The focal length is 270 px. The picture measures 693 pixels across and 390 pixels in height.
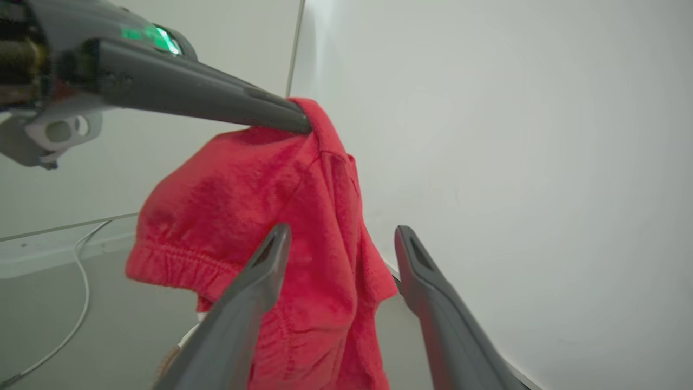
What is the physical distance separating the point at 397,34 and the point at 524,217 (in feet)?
1.508

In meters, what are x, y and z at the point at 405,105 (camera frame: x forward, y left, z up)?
(0.584, -0.132, 0.245)

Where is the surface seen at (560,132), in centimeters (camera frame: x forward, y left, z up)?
(39.9, -33.4, 12.9)

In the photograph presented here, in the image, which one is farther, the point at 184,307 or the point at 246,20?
the point at 246,20

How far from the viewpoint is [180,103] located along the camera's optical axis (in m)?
0.096

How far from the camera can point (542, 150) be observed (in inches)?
16.59

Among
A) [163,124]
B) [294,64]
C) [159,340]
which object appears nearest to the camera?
[159,340]

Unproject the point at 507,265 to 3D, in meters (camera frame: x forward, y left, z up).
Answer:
(0.498, -0.309, -0.093)

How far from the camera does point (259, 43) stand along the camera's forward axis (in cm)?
66.2

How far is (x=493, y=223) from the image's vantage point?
1.642 feet

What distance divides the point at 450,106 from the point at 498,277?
34.7 centimetres

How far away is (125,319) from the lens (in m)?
0.501

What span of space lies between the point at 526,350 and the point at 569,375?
0.076 meters

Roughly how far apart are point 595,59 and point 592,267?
311mm

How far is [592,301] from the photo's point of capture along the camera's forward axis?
1.350ft

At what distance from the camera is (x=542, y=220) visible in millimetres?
442

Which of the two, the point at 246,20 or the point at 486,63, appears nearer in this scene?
the point at 486,63

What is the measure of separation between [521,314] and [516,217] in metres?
0.191

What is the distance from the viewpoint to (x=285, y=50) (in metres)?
0.711

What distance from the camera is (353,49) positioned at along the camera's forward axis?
2.158 feet

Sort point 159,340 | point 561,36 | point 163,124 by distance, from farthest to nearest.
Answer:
point 163,124
point 159,340
point 561,36

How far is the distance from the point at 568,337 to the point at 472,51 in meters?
0.537
